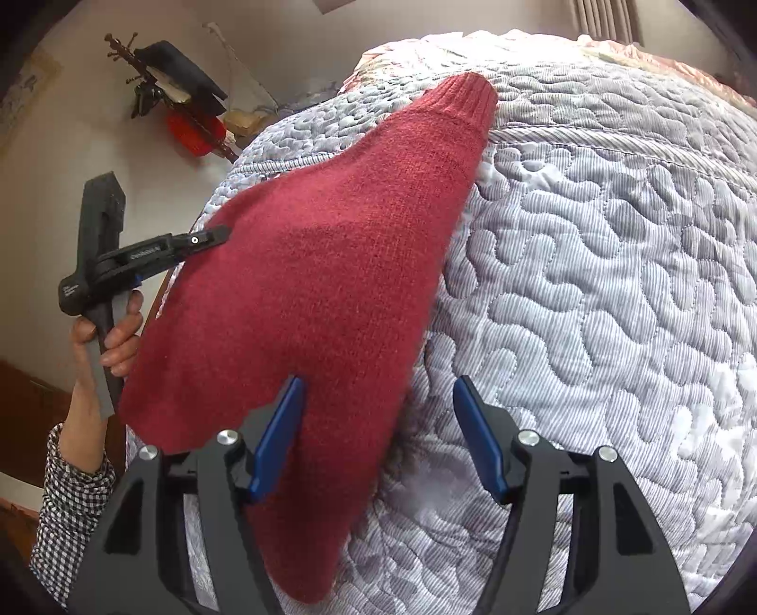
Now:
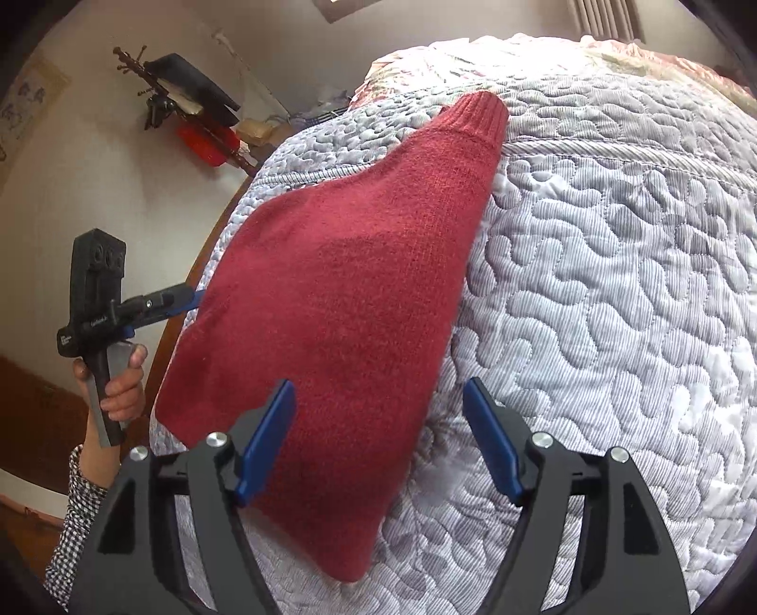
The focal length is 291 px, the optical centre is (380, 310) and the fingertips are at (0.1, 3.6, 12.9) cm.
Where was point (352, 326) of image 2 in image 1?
[307, 331]
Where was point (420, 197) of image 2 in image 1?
[389, 184]
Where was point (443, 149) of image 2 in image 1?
[419, 131]
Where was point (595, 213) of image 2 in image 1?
[593, 208]
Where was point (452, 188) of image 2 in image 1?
[426, 174]
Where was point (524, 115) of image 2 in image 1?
[516, 100]
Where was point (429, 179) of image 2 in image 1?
[401, 163]
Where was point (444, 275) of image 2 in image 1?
[413, 273]
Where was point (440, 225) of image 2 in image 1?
[410, 215]
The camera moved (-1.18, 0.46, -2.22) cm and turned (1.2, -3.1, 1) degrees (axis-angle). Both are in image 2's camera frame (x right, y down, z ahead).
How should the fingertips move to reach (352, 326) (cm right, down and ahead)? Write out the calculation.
Match in image 1: (307, 331)
Lens distortion: too large to triangulate
Depth by eye ≈ 15.4 cm
Right of the camera = (x - centre x) × depth / focal length = (352 - 380) × 15.4 / 291 = -1.5 cm
Down from the camera = (y - centre y) × depth / focal length = (326 - 310) × 15.4 / 291 = 0.8 cm
From the fingertips = (right, down, depth) - fingertips = (-1.5, 0.8, 15.4) - (0.1, 3.6, 12.9) = (-1.6, -2.8, 2.5) cm
Between the fingers? no
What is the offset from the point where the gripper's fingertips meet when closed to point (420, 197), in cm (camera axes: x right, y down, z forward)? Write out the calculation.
Match in image 1: (389, 184)
Lens distortion: too large to triangulate
Depth by eye ≈ 17.5 cm
Right of the camera ≈ 2.6 cm
Down from the camera ≈ -7.2 cm
From the fingertips = (right, down, depth) - fingertips = (2.6, -7.2, 17.5) - (0.1, 3.6, 12.9) = (2.5, -10.8, 4.6) cm
Between the fingers? no
